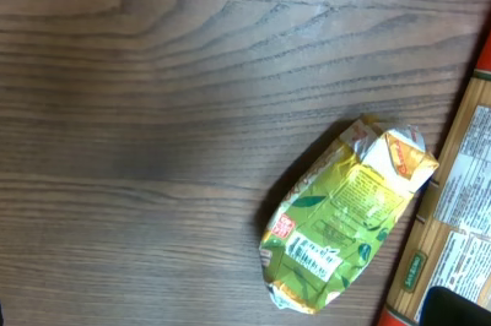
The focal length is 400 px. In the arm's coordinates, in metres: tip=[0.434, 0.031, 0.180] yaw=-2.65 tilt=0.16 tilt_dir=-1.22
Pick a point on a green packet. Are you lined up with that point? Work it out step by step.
Green packet: at (343, 205)
Spot straight below the gripper: (198, 135)
Error right in the image ≈ 0.089 m
Error up in the image ≈ -0.033 m
Image right, in the arm's axes = (cos(yaw), sin(yaw)) = (cos(-2.65), sin(-2.65)) = (-0.882, -0.472)
Image up, in the arm's axes = (-sin(yaw), cos(yaw)) = (0.472, -0.882)
Move = error right · image right + error up · image up = 0.089 · (-0.882, -0.472) + (-0.033) · (0.472, -0.882) = (-0.094, -0.013) m
New position = tip + move = (0.434, 0.031) + (-0.094, -0.013) = (0.340, 0.018) m
Distance to move = √((-0.094)² + (-0.013)²) = 0.095 m
Lined up (within 0.02 m)? 0.095 ≥ 0.02, so no
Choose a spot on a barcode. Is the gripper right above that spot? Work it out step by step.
Barcode: at (318, 259)
Spot straight below the gripper: (198, 135)
Error right in the image ≈ 0.079 m
Error up in the image ≈ -0.074 m
Image right, in the arm's axes = (cos(yaw), sin(yaw)) = (cos(-2.65), sin(-2.65)) = (-0.882, -0.472)
Image up, in the arm's axes = (-sin(yaw), cos(yaw)) = (0.472, -0.882)
Move = error right · image right + error up · image up = 0.079 · (-0.882, -0.472) + (-0.074) · (0.472, -0.882) = (-0.105, 0.028) m
New position = tip + move = (0.434, 0.031) + (-0.105, 0.028) = (0.329, 0.059) m
Distance to move = √((-0.105)² + 0.028²) = 0.109 m
Lined up (within 0.02 m)? 0.109 ≥ 0.02, so no
